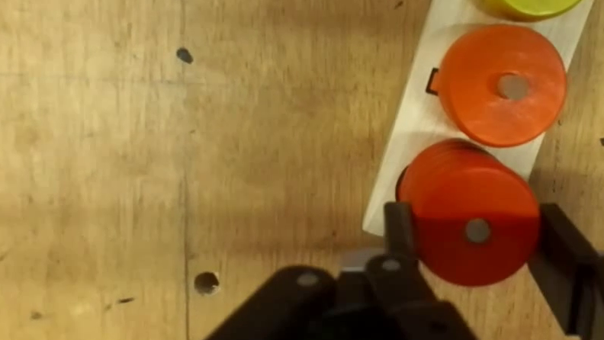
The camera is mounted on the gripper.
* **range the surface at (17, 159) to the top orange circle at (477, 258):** 17.7 cm
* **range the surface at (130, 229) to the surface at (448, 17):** 14.6 cm
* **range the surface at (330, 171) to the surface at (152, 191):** 7.0 cm
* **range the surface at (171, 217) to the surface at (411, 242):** 12.0 cm
